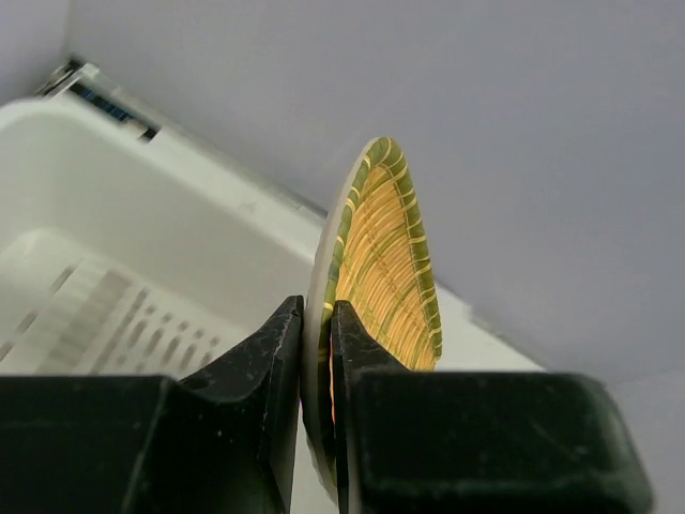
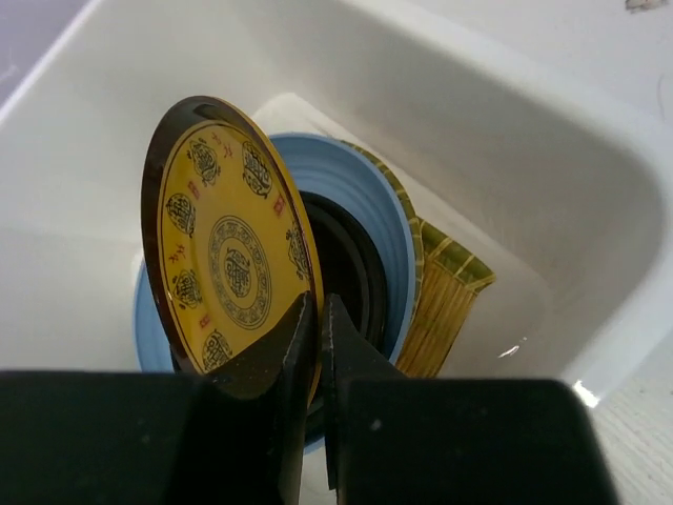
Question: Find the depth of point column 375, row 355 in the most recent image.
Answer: 9.0 cm

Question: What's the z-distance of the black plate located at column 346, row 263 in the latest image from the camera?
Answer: 23.3 cm

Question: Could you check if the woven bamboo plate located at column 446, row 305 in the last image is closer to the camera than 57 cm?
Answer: yes

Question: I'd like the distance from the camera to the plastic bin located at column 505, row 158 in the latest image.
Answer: 17.2 cm

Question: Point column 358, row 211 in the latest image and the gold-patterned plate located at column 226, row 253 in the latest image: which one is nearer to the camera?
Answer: the gold-patterned plate located at column 226, row 253 in the latest image

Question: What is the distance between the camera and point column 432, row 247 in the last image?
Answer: 23.7 cm

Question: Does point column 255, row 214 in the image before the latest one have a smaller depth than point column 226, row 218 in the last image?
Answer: no

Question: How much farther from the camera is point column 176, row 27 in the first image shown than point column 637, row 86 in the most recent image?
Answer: 22.1 cm

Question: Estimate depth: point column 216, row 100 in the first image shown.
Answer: 56.8 cm

